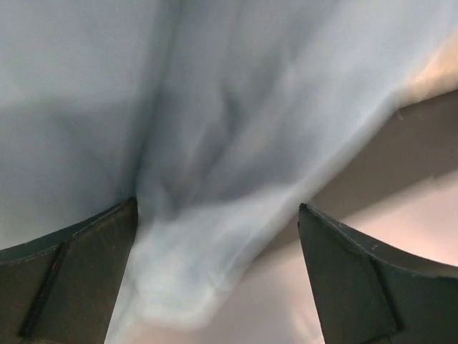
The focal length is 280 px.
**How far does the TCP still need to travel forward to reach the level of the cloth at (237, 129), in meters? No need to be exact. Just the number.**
0.04

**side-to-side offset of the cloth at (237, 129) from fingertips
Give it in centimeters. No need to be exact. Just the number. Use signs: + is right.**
1

